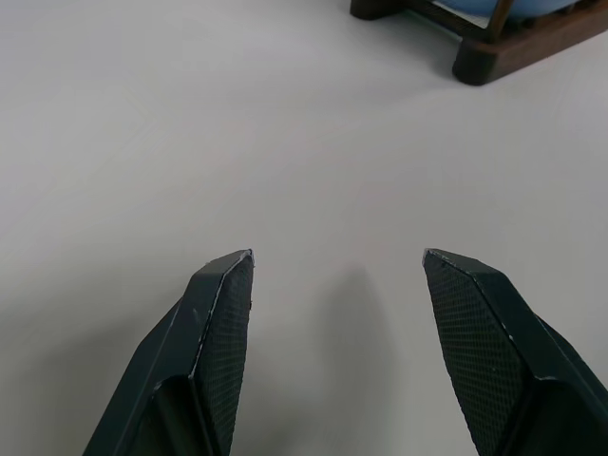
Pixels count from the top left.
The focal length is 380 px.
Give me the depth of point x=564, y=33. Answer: 22.8 cm.
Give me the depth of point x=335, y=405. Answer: 9.8 cm.
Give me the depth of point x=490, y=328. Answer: 6.7 cm.
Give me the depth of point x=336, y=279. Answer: 12.3 cm.
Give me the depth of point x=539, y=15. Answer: 20.7 cm.
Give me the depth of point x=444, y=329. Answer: 9.4 cm.
